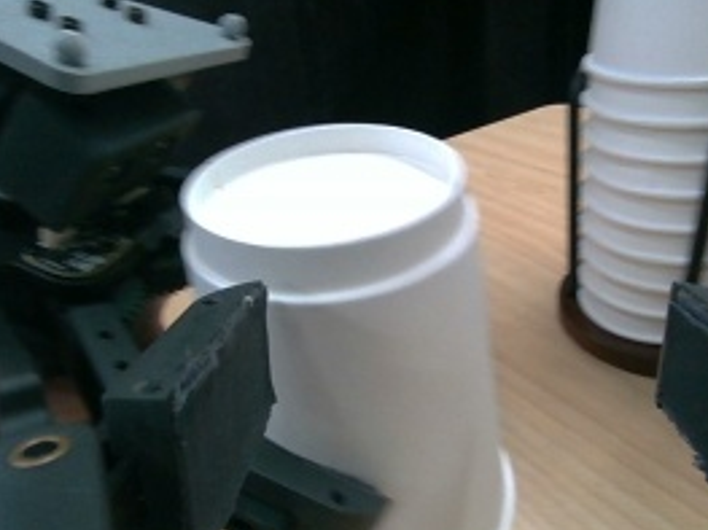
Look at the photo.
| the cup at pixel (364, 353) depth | 0.125 meters |
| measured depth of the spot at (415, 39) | 1.341 meters |
